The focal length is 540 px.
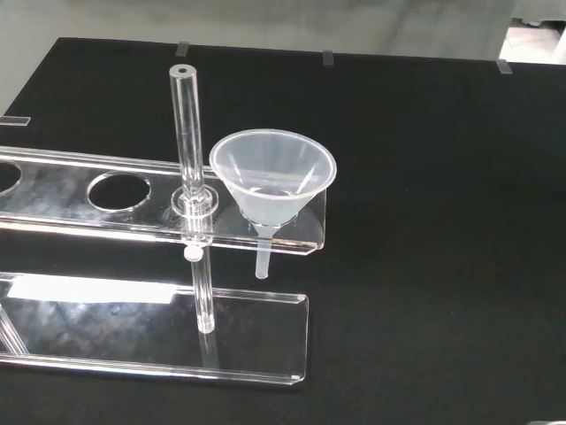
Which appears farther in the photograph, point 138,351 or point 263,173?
point 138,351

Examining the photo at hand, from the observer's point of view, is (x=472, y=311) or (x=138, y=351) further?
(x=472, y=311)

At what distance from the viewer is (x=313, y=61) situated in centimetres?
91.5

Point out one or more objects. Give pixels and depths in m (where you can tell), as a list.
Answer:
- funnel (272, 175): 0.408 m
- stand (107, 189)

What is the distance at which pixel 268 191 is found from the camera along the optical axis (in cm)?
40.8

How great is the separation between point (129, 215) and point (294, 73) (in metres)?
0.562

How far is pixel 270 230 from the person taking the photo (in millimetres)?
389

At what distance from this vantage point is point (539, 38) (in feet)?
8.376

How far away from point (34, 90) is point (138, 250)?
37.2cm

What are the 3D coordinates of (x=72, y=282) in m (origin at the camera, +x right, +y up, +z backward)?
(-0.220, -0.072, -0.564)

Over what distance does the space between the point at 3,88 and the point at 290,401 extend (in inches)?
46.42

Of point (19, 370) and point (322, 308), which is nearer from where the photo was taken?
point (19, 370)

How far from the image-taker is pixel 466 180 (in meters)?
0.716

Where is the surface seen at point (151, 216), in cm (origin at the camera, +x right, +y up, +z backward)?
(-9.6, -0.2, -38.9)

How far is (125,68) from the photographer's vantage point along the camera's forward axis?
86.7 cm

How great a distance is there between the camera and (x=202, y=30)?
4.027 feet

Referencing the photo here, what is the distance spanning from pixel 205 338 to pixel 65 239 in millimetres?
210

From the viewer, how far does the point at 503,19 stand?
4.061 ft
